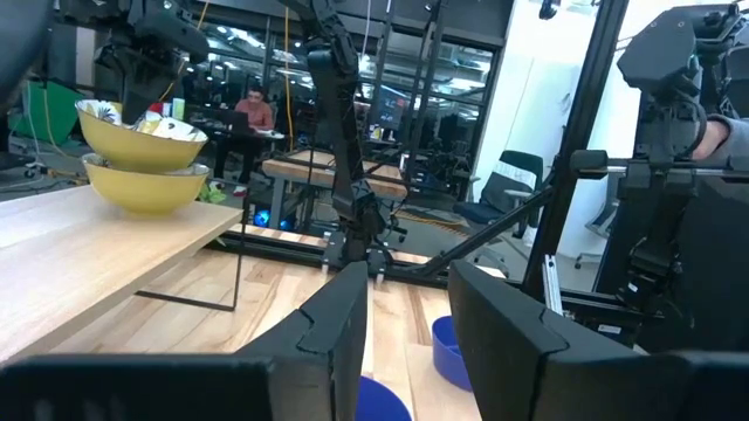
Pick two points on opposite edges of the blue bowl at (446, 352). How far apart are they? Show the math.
Real size ≈ 9.2 cm
Opposite edges: (436, 319), (455, 385)
Size in the image = √((455 - 436)² + (385 - 319)²) = 69 px
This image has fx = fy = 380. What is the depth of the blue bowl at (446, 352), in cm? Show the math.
Distance from the camera = focal length × real size / size in the image = 380 × 9.2 / 69 = 50.7 cm
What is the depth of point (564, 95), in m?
3.882
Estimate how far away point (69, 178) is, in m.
3.599
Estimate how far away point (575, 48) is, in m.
3.861
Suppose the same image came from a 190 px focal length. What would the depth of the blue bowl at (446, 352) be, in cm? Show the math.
Distance from the camera = focal length × real size / size in the image = 190 × 9.2 / 69 = 25.3 cm
